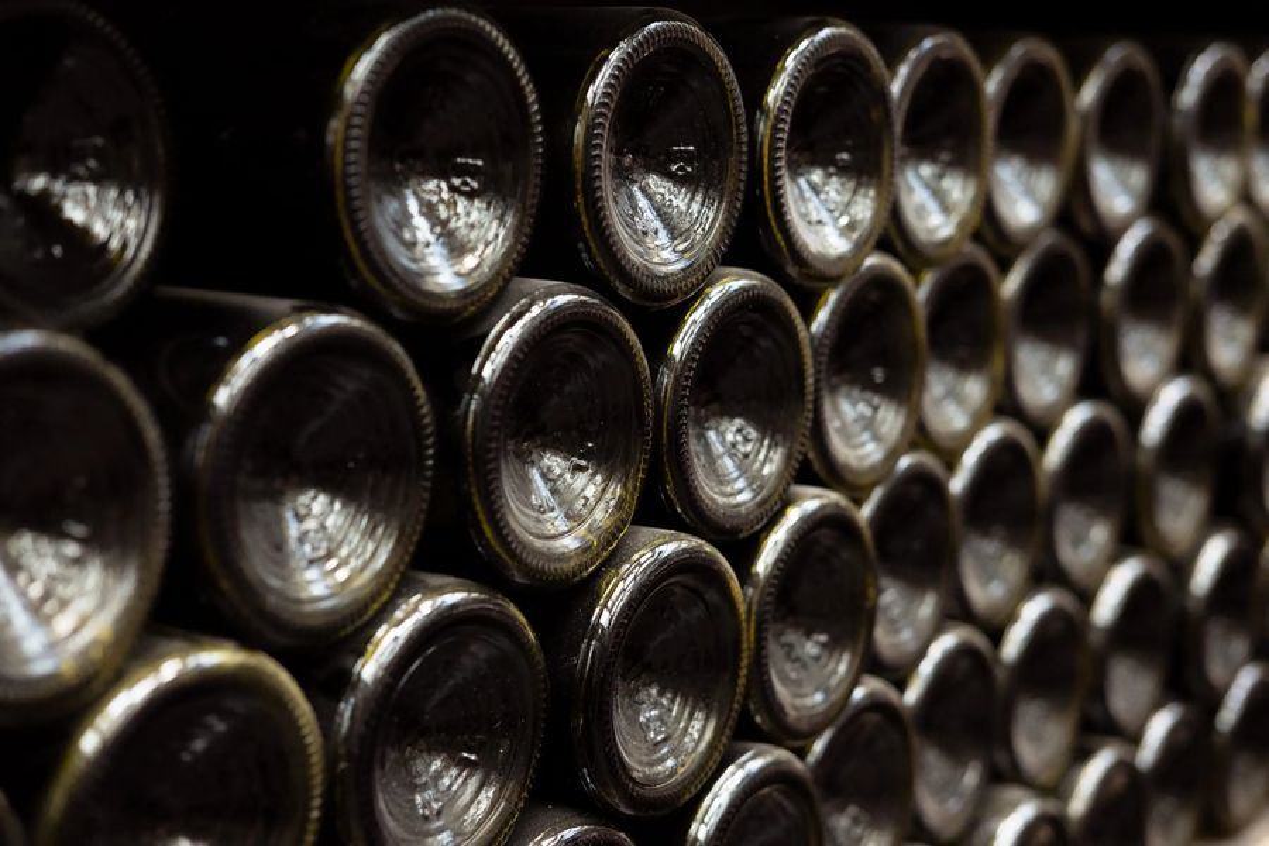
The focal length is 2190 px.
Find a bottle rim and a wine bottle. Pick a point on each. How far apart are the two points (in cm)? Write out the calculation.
Bottle rim: at (229, 451), depth ≈ 49.5 cm
Wine bottle: at (284, 456), depth ≈ 51.6 cm
Offset in the image plane ≈ 0.9 cm
Depth offset = 51.6 - 49.5 = 2.1 cm
Total distance = √(offset in the image plane² + depth offset²) = √(0.9² + 2.1²) = 2.3 cm
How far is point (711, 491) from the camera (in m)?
0.641
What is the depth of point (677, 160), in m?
0.615
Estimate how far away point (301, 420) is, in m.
0.518
